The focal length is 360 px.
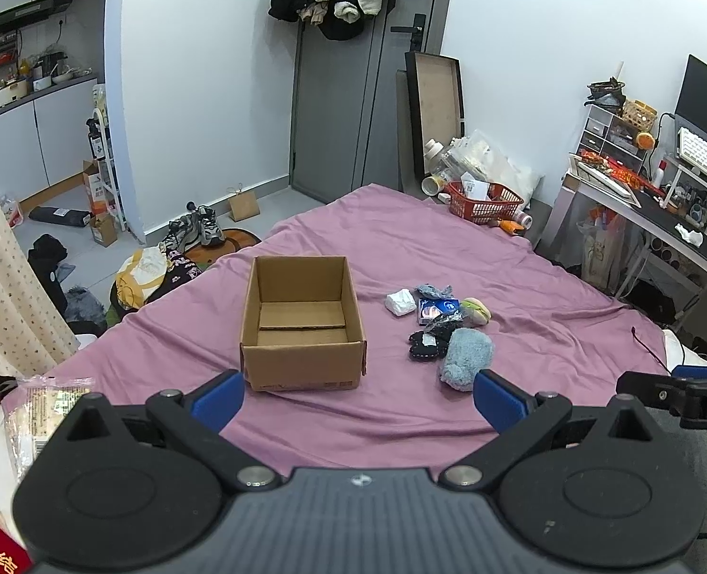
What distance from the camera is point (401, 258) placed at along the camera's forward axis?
0.730 metres

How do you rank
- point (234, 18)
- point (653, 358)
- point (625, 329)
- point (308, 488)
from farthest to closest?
point (234, 18) > point (625, 329) > point (653, 358) > point (308, 488)

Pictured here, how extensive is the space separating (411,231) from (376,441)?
0.525 m

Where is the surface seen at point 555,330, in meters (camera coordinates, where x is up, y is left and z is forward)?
(-0.080, -0.374, 0.578)

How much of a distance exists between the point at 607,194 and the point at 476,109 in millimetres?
702

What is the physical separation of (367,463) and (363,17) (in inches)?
59.46

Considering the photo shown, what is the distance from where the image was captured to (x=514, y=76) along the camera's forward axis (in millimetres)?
997

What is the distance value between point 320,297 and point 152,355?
30.0cm

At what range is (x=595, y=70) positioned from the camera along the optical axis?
78.9 centimetres

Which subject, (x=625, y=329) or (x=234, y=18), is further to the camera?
(x=234, y=18)

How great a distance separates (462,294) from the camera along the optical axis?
2.139 ft

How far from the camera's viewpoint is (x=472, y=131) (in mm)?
1210

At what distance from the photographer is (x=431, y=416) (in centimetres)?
44.6

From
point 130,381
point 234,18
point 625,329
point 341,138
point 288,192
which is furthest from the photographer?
point 288,192

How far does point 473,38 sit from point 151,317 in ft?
4.360

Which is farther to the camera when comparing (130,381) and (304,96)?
(304,96)

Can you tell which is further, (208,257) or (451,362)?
(208,257)

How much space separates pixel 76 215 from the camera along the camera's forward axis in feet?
4.724

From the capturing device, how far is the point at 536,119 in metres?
1.024

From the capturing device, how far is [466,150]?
108.4 cm

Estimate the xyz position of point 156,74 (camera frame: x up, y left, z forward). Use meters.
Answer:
(0.825, 0.771, 1.029)

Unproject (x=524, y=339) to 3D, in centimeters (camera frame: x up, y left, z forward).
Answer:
(-9.2, -30.3, 56.9)

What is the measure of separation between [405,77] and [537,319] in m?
0.783
